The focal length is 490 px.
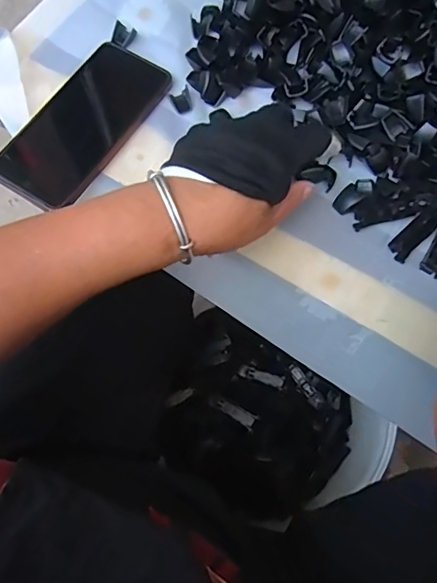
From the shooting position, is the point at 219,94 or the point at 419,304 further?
the point at 219,94

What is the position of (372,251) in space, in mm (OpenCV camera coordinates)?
(121, -31, 391)

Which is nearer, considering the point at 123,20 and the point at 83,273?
the point at 83,273

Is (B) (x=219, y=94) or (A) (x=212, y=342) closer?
(B) (x=219, y=94)

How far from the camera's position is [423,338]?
36.1 cm

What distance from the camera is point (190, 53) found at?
445mm

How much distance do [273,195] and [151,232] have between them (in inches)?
3.36

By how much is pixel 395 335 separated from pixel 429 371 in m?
0.033

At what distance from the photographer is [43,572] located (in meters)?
0.209

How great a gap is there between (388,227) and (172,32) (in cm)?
26.8

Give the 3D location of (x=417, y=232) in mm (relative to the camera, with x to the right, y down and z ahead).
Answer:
(153, -46, 385)

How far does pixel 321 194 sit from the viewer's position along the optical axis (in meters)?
0.405

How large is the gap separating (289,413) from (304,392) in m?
0.038

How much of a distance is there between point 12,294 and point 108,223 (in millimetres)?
70

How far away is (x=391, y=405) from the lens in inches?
14.51

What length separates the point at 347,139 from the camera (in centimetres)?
40.9

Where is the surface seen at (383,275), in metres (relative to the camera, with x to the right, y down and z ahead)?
(0.127, -0.012, 0.385)

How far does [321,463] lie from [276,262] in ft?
1.145

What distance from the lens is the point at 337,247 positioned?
39.1 cm

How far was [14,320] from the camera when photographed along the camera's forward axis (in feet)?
0.957

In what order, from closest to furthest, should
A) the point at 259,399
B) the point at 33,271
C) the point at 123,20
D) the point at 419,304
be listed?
the point at 33,271 < the point at 419,304 < the point at 123,20 < the point at 259,399

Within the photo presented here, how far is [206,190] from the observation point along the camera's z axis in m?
0.313

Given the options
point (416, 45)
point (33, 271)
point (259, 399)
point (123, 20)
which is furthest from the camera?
point (259, 399)
